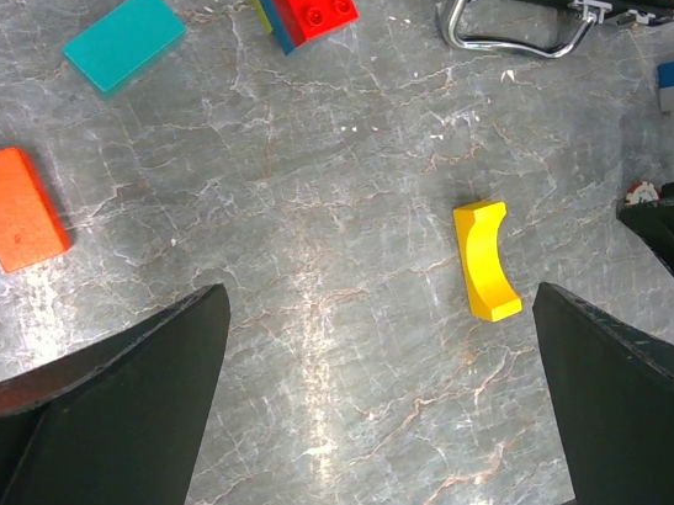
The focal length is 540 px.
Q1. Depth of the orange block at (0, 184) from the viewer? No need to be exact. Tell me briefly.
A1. About 228 mm from the camera.

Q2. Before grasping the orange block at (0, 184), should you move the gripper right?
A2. No.

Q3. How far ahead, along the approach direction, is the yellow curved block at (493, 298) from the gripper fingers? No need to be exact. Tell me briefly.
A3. 109 mm in the pointing direction.

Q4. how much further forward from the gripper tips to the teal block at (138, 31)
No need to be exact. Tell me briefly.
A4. 148 mm.

